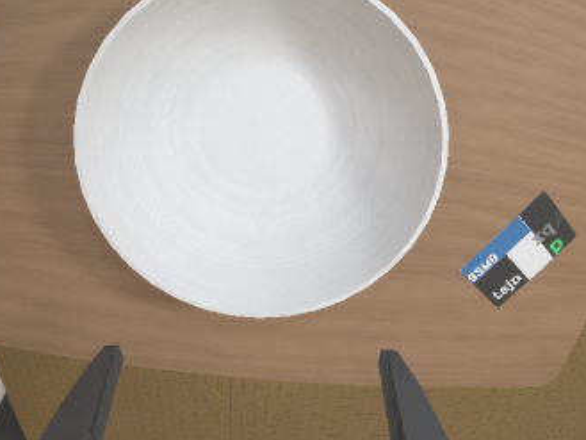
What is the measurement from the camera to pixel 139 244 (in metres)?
0.257

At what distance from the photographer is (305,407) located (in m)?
0.386

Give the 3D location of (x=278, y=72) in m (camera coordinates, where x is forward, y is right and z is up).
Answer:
(0.263, -0.008, 0.086)

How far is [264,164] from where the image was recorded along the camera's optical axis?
0.287 meters

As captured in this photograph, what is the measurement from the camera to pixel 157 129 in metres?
0.265

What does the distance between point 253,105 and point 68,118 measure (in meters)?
0.120

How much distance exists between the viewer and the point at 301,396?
0.380 meters

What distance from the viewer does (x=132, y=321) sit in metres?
0.340

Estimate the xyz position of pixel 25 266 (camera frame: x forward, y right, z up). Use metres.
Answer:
(0.317, -0.203, -0.032)

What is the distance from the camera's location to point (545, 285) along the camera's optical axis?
0.337 metres

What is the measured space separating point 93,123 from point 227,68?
0.083m

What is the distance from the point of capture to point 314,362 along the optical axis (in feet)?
1.183

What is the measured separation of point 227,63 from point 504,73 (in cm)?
17.1
